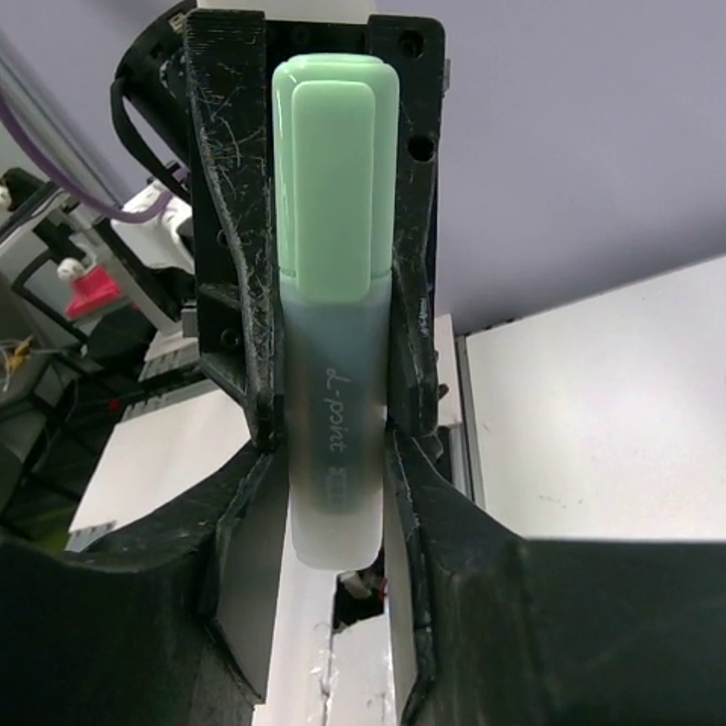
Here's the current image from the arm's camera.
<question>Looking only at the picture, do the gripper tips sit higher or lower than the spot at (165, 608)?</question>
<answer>higher</answer>
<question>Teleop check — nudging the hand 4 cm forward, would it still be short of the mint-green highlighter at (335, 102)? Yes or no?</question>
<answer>no</answer>
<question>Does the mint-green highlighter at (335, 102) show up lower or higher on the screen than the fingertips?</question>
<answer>higher</answer>
